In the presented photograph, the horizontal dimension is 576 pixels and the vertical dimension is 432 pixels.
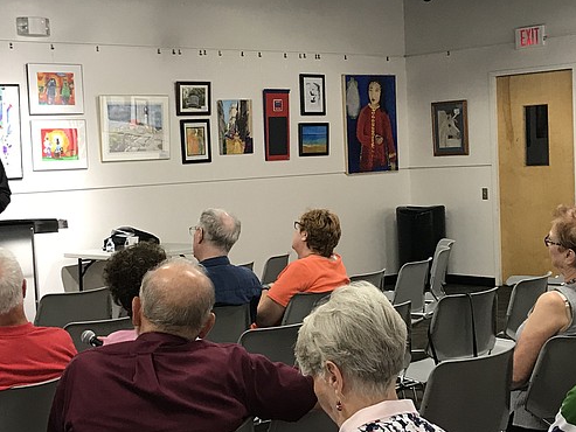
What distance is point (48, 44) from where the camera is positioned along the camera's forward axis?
29.2 feet

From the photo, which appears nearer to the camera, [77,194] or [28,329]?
[28,329]

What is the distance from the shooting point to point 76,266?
29.8 feet

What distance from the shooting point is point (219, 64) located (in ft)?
33.5

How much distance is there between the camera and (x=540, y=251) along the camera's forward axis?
1100 cm

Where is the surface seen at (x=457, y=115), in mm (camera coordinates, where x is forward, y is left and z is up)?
(11615, -1992, 1187)

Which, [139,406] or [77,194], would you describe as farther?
[77,194]

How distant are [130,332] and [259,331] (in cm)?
91

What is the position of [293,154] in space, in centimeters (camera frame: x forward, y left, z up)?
(1097, -6, 68)

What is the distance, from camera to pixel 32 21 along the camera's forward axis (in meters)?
8.69

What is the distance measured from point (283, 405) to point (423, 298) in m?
4.29

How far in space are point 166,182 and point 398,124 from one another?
3549 millimetres

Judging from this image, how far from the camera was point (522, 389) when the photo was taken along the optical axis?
401cm

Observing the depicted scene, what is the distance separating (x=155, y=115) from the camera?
9681mm

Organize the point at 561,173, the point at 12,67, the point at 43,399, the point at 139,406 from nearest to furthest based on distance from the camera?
the point at 139,406 → the point at 43,399 → the point at 12,67 → the point at 561,173

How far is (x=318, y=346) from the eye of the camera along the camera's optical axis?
2.18m

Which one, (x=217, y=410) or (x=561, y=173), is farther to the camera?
(x=561, y=173)

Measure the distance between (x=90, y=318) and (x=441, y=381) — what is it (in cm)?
273

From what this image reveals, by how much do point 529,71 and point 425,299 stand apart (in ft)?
13.1

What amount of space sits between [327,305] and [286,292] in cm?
309

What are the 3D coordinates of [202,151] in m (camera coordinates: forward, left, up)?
(10.09, 0.87, 0.66)

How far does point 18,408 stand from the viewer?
335 centimetres

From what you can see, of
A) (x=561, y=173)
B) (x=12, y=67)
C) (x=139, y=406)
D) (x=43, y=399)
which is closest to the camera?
(x=139, y=406)
